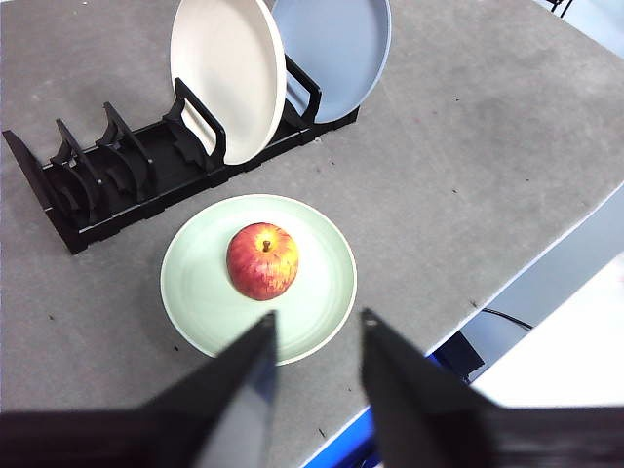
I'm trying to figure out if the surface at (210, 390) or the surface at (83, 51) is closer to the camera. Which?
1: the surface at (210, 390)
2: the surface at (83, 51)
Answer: 1: the surface at (210, 390)
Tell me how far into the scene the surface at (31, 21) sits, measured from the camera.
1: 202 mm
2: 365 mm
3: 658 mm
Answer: 3: 658 mm
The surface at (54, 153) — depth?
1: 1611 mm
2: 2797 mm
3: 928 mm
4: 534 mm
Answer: 4: 534 mm
